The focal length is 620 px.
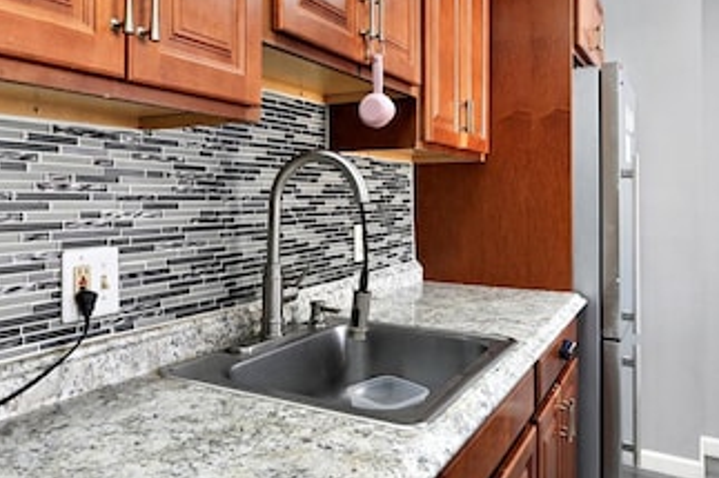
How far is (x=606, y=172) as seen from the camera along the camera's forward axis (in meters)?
2.20

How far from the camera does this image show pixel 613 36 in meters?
3.00

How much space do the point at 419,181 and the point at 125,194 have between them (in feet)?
5.02

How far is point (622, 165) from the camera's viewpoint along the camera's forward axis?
2.26 m

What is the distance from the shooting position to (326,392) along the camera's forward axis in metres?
1.55

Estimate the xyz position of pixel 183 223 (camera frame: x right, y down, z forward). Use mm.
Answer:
(-380, -36, 1325)

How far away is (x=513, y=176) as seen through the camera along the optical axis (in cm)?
234

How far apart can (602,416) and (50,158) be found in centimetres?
203

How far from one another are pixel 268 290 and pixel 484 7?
57.4 inches

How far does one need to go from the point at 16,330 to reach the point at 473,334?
100 centimetres

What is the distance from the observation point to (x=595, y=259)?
224 cm

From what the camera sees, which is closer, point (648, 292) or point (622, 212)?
point (622, 212)

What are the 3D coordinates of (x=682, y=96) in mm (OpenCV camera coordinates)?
(1486, -665, 2884)

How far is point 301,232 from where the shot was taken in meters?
1.77

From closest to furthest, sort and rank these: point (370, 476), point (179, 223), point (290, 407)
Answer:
point (370, 476)
point (290, 407)
point (179, 223)

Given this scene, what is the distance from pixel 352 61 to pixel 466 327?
76 centimetres

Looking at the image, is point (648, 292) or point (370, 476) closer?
point (370, 476)

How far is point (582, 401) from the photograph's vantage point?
2311mm

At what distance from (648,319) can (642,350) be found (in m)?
0.15

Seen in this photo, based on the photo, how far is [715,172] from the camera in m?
3.14

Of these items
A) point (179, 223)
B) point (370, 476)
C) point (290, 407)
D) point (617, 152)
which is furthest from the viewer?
point (617, 152)

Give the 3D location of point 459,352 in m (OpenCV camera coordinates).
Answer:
(0.24, 0.27, 1.56)
